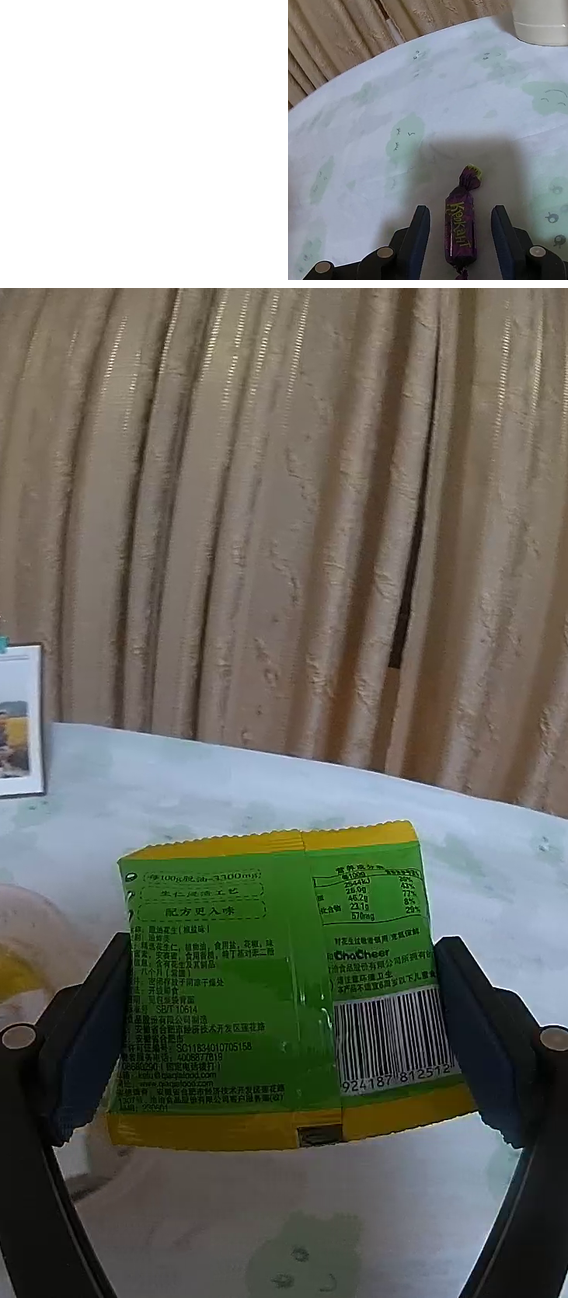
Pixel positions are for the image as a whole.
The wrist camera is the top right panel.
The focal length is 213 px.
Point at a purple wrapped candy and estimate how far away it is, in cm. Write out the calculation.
Position in the image: (460, 223)
Edge pixels: (444, 230), (475, 231)
Span in pixels = sqrt((475 - 444)**2 + (231 - 230)**2) = 31 px
Physical span ~ 1.8 cm
Distance from the camera = focal length * physical span / span in pixels = 213 * 1.8 / 31 = 12.4 cm
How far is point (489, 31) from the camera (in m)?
0.32
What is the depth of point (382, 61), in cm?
35.9
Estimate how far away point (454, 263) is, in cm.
11.0
